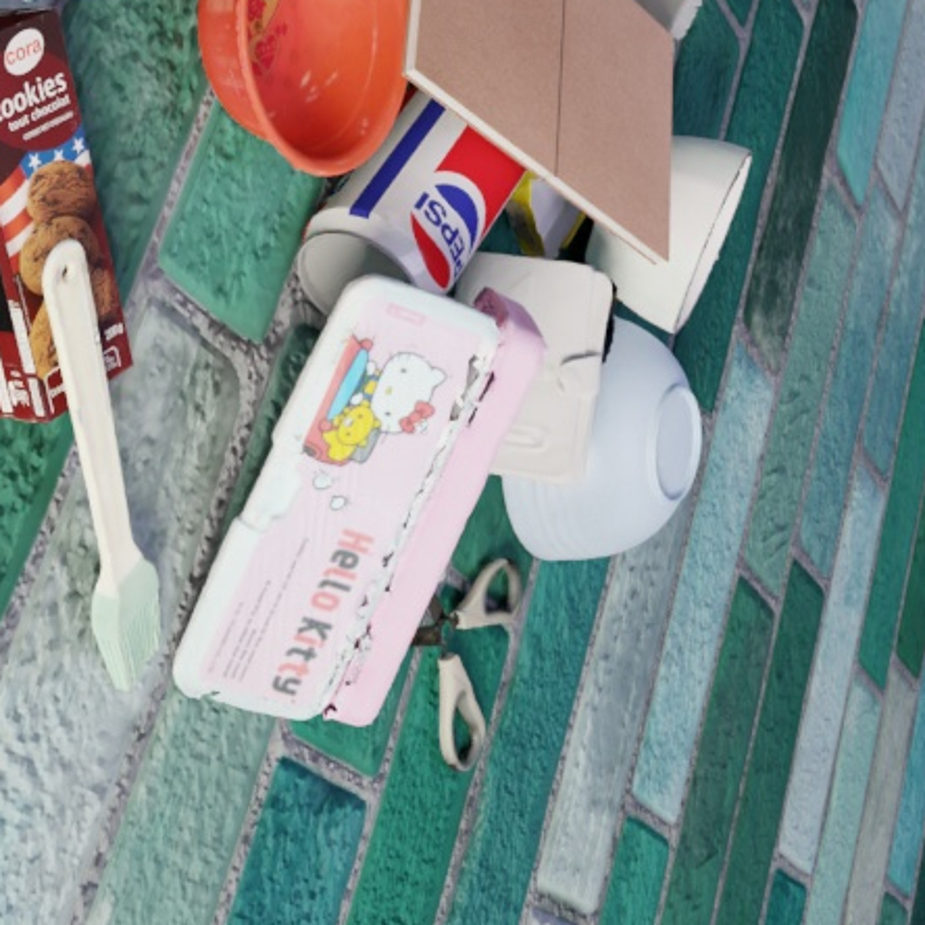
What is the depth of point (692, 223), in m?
1.078
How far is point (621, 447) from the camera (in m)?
1.054
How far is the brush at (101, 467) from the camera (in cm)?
71.7
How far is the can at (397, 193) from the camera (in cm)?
89.8
